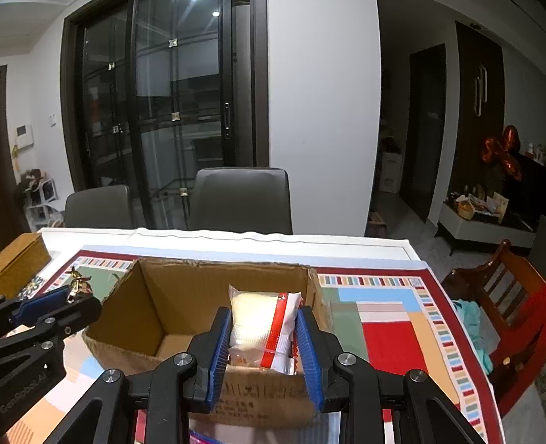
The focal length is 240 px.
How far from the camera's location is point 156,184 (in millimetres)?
1555

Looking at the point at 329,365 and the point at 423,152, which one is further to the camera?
the point at 423,152

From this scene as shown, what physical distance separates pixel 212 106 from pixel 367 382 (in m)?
1.488

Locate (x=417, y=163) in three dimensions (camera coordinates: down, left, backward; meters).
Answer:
(-0.788, -1.848, -2.703)

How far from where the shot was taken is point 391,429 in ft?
0.595

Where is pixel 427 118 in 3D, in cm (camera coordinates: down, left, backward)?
(-128.7, -184.4, -231.4)

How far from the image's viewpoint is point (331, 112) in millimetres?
1157

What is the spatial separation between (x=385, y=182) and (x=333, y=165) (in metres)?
2.302

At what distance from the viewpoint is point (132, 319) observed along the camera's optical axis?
10.06 inches

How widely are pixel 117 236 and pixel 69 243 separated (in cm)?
21.1

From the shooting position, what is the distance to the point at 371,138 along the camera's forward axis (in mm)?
1194

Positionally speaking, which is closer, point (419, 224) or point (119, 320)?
point (119, 320)

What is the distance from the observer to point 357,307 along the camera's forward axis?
40.8cm

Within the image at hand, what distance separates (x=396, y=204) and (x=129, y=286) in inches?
125.48

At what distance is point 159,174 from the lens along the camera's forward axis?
1.517m

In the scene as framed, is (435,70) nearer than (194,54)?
No

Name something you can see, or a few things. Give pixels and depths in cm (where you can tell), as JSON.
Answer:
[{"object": "wooden chair", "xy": [514, 291]}, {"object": "open cardboard box", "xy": [133, 303], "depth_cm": 26.5}, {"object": "woven brown box", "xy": [16, 265]}]

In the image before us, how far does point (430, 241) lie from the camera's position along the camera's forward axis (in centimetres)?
204.8
